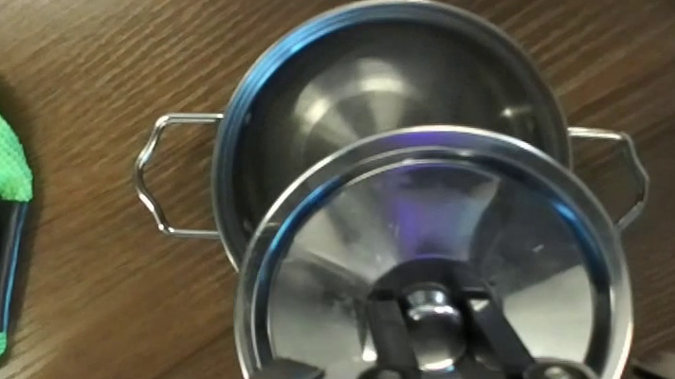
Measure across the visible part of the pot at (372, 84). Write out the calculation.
Actual size ≈ 12.9 cm
Opposite edges: (142, 148), (560, 107)
Size in the image = √((560 - 142)² + (148 - 107)²) = 420 px
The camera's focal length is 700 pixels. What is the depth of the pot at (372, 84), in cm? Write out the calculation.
Distance = focal length · actual size / size in the image = 700 · 12.9 / 420 = 21.5 cm
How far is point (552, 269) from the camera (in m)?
0.18
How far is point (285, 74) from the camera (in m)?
0.20
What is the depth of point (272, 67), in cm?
19.0
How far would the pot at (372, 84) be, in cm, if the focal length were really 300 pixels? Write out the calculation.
Distance = focal length · actual size / size in the image = 300 · 12.9 / 420 = 9.2 cm
